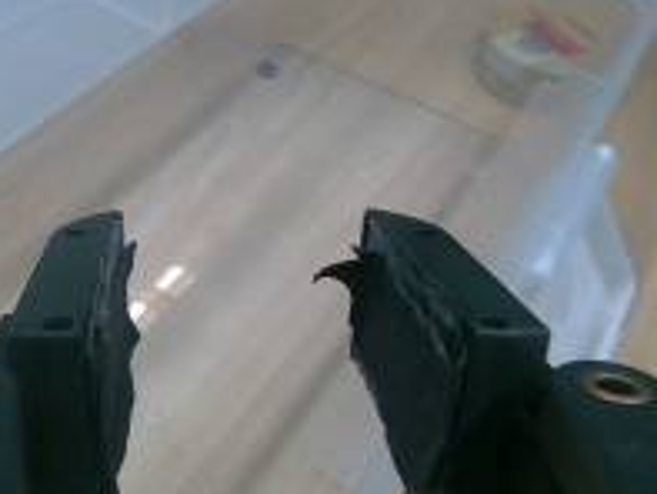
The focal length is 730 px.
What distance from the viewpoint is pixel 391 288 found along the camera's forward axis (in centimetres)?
10.3

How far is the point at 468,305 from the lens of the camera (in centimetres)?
8.8

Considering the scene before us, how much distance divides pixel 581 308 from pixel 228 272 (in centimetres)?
13.2

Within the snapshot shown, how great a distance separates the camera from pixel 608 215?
250 millimetres

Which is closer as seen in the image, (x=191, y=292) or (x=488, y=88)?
(x=191, y=292)

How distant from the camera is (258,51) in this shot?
0.410 meters

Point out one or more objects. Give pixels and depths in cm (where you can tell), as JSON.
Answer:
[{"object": "tin", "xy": [531, 45], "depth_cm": 41.9}, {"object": "empty clear box", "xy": [268, 185]}]

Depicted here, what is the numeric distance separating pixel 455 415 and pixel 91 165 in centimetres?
27.8

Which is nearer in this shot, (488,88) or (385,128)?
(385,128)

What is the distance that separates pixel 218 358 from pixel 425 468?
191 mm

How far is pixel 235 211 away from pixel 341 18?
17.8cm

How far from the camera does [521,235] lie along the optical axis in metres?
0.209

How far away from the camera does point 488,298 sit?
0.091 m

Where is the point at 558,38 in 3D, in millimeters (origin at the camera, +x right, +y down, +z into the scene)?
(121, -112, 428)

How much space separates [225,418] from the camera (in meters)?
0.257

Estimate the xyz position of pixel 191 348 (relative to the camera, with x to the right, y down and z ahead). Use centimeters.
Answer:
(-5.3, 3.9, 27.3)

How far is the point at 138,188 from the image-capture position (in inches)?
12.70

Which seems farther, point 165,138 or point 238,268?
point 165,138
